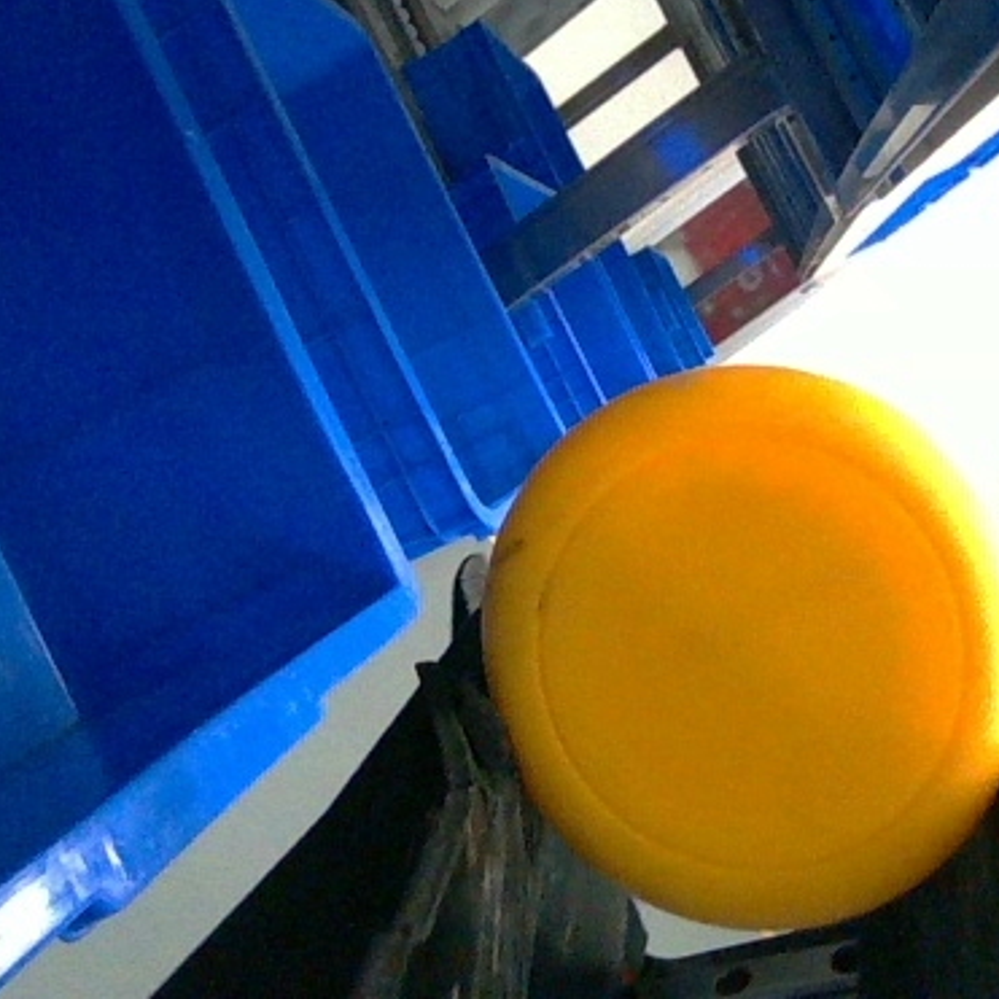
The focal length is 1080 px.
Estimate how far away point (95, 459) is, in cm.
44.6
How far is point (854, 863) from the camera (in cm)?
7.1
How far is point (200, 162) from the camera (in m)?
0.445
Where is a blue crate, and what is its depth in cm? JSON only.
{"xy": [426, 494], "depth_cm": 58.3}
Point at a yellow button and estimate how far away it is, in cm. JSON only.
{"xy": [760, 642], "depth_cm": 7.2}
